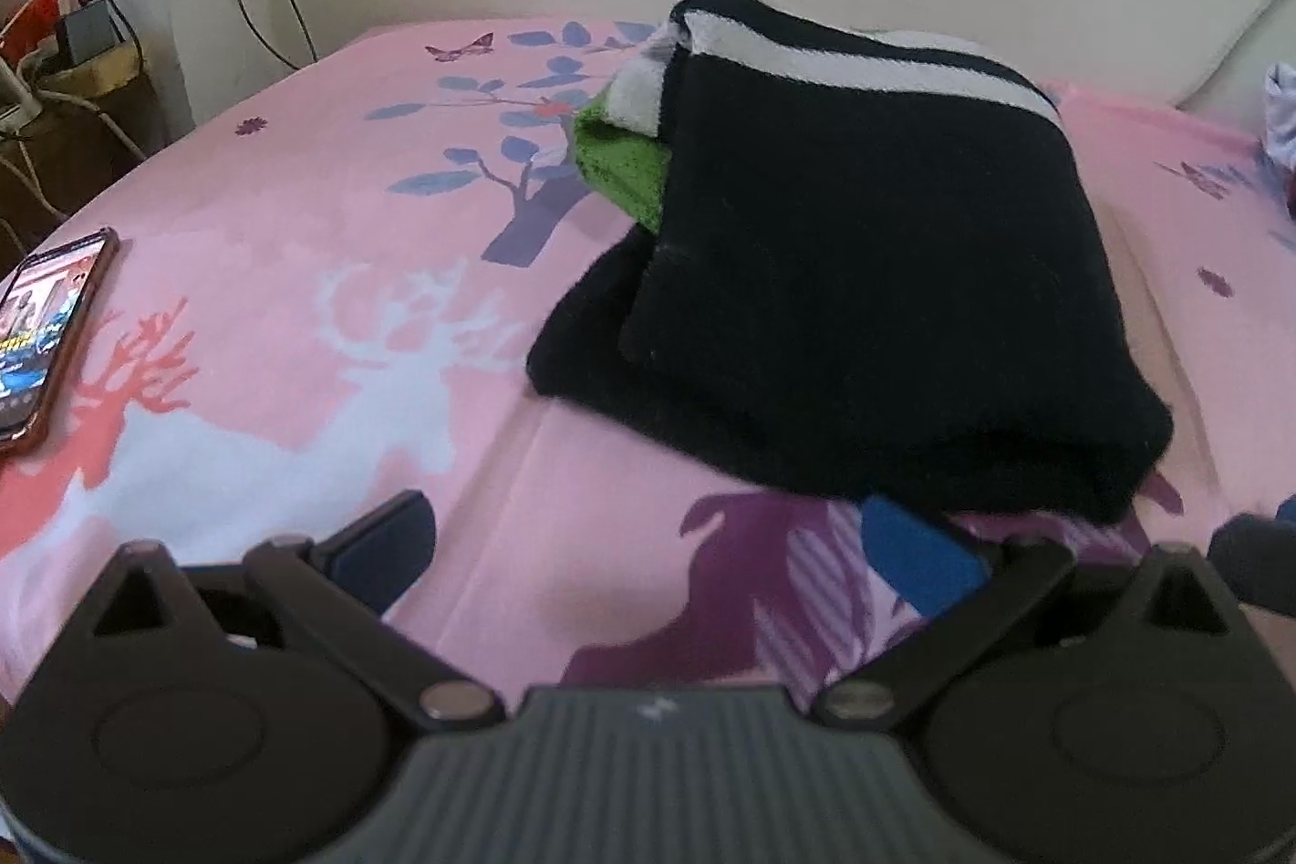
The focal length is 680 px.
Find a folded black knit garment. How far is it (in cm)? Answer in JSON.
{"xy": [860, 278], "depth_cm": 19.7}
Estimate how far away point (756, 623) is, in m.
0.157
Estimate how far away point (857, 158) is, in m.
0.224
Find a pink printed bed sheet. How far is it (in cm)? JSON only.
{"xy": [295, 223], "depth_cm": 30.0}
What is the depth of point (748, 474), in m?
0.187
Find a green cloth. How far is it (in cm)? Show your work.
Position in the image: (618, 164)
Edges: (598, 192), (649, 137)
Size in the image = √((649 - 598)² + (192 - 137)²) = 75 px
Physical size ≈ 2.9 cm
Depth = focal length × physical size / size in the image = 680 × 2.9 / 75 = 26.3 cm
